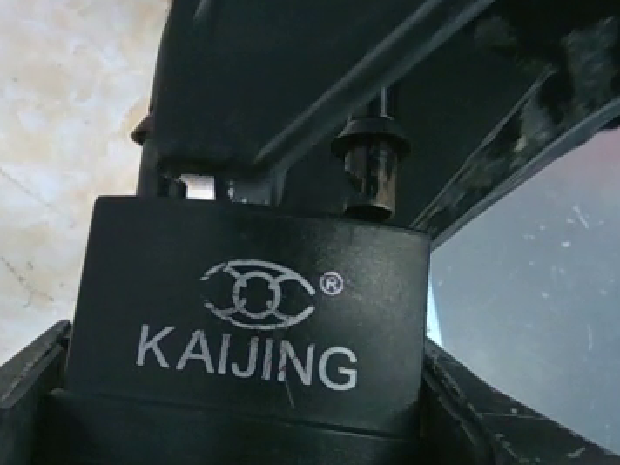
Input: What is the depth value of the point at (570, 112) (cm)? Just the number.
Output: 14.8
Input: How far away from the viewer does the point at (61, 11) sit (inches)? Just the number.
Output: 15.3
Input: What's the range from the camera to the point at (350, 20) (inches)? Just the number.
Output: 3.0
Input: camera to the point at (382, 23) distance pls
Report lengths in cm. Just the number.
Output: 7.7
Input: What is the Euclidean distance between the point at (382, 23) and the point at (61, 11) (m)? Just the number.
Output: 0.355
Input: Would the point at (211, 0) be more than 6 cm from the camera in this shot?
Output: yes
